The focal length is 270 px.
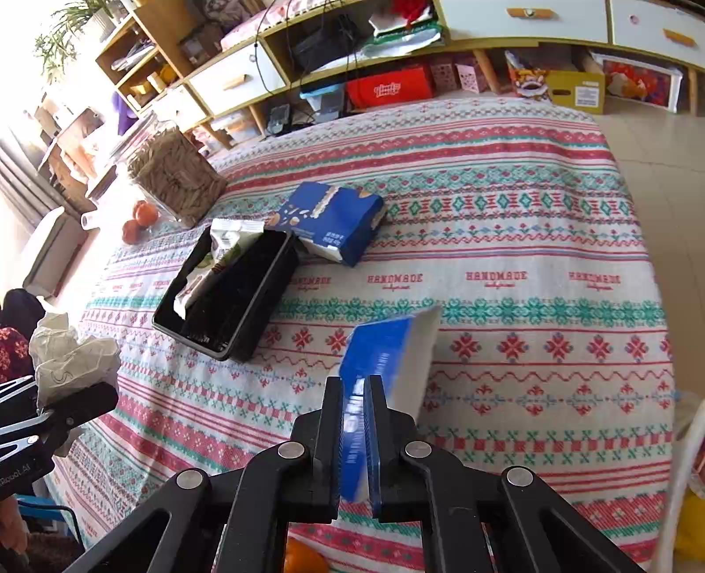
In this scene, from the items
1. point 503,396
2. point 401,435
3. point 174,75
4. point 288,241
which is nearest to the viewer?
point 401,435

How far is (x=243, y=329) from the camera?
0.204 metres

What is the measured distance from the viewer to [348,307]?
0.217 m

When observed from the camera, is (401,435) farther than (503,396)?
No

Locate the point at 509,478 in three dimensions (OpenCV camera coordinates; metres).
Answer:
(0.039, 0.046, 0.061)

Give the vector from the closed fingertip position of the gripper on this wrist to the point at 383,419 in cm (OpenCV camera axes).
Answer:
(0.8, 0.0, -4.4)

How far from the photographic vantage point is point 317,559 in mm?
126

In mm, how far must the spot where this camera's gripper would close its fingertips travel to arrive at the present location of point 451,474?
70

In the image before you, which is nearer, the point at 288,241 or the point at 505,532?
the point at 505,532

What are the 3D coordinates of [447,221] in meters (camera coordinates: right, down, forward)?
(0.071, -0.054, 0.222)

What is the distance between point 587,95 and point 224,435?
3.379 feet

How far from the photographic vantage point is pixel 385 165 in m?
0.283

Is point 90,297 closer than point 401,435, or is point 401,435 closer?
point 401,435

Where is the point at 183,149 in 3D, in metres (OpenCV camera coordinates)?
(-0.207, -0.176, 0.312)

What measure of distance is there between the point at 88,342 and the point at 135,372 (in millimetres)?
165

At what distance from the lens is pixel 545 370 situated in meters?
0.147

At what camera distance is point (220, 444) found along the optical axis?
7.71 inches

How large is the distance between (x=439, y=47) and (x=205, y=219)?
29.43 inches

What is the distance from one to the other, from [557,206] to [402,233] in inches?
4.91

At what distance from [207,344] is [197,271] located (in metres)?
0.075

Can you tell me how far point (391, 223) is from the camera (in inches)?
9.53

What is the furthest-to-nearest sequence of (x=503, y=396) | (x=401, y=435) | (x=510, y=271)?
(x=510, y=271) > (x=503, y=396) > (x=401, y=435)

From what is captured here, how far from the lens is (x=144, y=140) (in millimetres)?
273

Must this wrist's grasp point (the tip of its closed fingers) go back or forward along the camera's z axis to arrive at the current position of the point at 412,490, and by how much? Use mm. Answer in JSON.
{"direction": "back", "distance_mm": 65}

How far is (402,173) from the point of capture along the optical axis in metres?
0.268

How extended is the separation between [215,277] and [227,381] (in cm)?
8.1

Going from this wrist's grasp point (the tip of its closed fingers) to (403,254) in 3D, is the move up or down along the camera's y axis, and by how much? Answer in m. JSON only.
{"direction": "up", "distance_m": 0.064}
